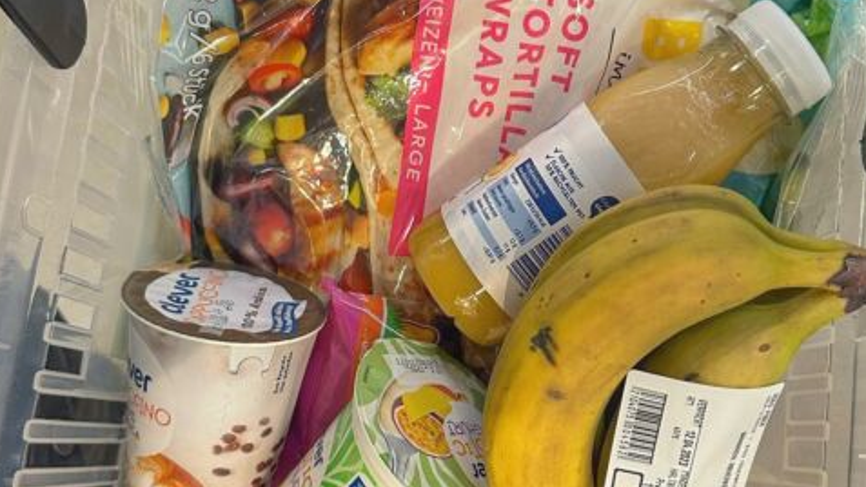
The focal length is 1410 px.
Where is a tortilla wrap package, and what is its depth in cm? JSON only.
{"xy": [414, 89], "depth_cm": 56.3}
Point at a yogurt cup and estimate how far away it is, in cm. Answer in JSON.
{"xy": [204, 417], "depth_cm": 52.0}
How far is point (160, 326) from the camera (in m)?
0.501
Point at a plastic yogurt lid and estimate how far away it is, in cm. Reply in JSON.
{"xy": [224, 304], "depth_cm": 51.8}
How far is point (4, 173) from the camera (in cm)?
52.1
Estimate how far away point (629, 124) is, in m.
0.516
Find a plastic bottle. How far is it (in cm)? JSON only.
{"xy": [612, 160], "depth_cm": 51.2}
